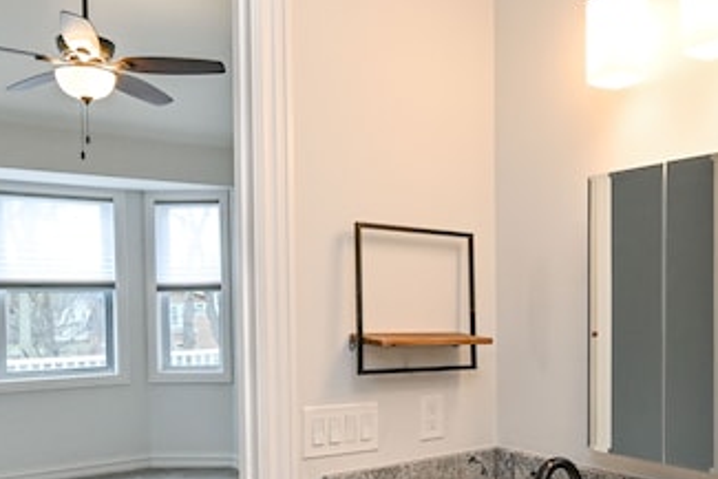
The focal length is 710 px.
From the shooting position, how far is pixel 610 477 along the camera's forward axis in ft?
5.07

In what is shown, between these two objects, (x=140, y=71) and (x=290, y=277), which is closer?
(x=290, y=277)

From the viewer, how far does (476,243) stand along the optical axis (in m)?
1.91

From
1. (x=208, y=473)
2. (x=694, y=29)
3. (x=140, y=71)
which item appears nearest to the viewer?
(x=694, y=29)

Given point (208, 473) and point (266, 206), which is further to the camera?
point (208, 473)

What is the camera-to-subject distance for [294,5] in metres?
1.70

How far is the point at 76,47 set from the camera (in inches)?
119

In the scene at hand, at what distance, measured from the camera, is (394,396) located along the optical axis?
68.5 inches

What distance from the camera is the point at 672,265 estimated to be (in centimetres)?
147

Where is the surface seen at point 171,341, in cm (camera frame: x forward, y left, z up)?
(600, 156, -87)

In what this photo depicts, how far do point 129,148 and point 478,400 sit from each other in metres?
4.31

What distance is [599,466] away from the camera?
5.26ft

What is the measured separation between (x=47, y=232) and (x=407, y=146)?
4601mm

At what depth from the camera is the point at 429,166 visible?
1.85 m

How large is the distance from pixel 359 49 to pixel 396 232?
1.47 feet

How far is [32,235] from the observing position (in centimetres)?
562

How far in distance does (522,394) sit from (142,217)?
15.4 ft

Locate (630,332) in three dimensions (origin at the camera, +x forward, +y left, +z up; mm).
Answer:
(1541, -618, -211)

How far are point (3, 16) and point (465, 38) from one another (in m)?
2.69

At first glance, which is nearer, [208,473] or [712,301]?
[712,301]

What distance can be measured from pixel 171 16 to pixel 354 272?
249cm

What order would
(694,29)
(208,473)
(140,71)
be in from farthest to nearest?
(208,473), (140,71), (694,29)

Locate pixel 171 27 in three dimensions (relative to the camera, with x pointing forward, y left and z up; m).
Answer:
(3.85, 0.94, 1.06)
